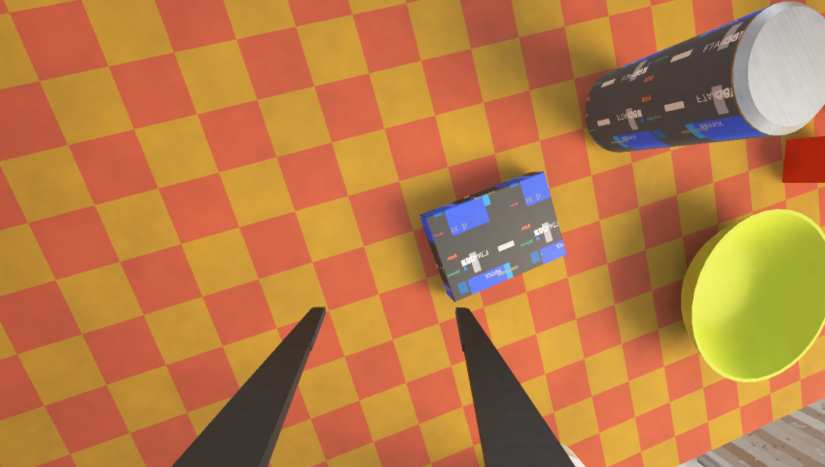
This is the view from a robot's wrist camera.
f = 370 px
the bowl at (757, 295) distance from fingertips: 0.386 m.
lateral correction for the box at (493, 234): Right.
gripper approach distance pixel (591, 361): 0.113 m.
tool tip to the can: 0.206 m.
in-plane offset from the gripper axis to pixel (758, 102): 0.185 m right; 0.094 m up.
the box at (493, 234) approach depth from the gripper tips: 0.102 m.
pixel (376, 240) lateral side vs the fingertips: Left.
